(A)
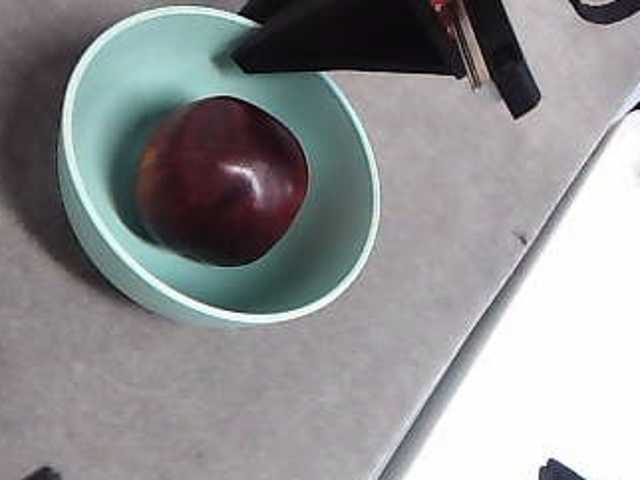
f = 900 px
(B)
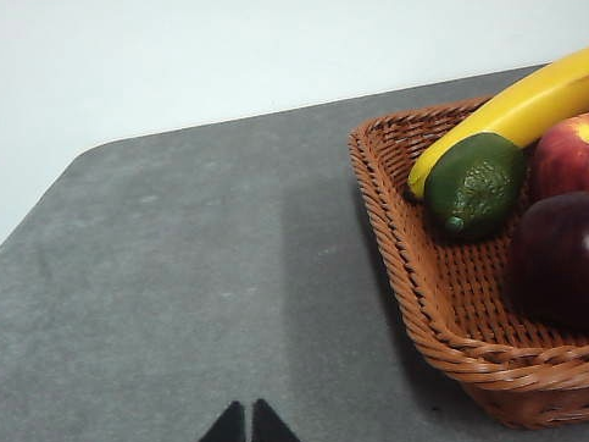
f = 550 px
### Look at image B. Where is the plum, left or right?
Right.

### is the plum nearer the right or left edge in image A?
Left.

